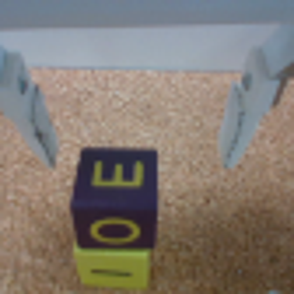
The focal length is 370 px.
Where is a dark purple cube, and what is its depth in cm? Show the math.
Location: (117, 194)
Edge pixels: (113, 148), (113, 246)
Size in the image = 246 - 148 = 98 px
Real size ≈ 4.3 cm
Distance from the camera = focal length × real size / size in the image = 370 × 4.3 / 98 = 16.2 cm
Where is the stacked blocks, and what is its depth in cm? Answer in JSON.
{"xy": [117, 218], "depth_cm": 15.1}
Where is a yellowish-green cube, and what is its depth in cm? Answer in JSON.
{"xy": [117, 267], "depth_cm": 17.7}
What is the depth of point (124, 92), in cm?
31.1
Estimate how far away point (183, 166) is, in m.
0.25
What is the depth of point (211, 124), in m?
0.29
